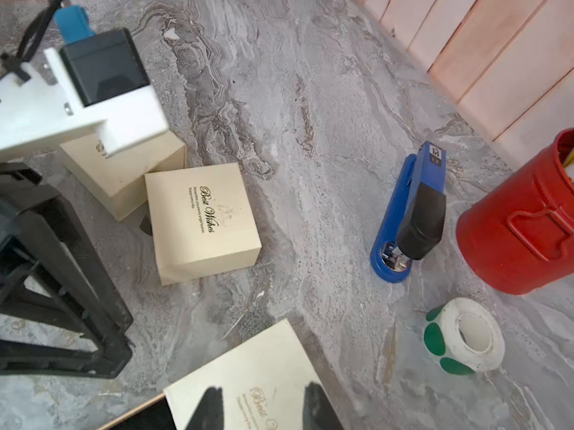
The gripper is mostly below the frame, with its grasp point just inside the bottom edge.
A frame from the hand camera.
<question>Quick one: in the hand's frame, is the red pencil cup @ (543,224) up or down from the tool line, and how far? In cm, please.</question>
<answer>Down 3.6 cm.</answer>
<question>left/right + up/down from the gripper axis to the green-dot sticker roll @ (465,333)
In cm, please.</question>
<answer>Right 15.9 cm; down 11.3 cm.</answer>
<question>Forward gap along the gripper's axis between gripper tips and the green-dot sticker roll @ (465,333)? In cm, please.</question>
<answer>14.1 cm.</answer>
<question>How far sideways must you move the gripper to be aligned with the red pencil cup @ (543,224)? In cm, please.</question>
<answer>Right 21.5 cm.</answer>
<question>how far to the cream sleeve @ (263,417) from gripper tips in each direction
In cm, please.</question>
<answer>Left 0.3 cm; down 10.8 cm; forward 7.0 cm.</answer>
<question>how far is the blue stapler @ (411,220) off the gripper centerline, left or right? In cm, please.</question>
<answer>Right 11.7 cm.</answer>
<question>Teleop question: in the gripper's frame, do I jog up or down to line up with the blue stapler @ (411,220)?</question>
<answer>Down.</answer>
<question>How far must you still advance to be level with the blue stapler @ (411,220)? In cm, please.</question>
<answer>18.2 cm.</answer>
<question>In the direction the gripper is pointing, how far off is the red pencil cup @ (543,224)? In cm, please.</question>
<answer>17.0 cm.</answer>
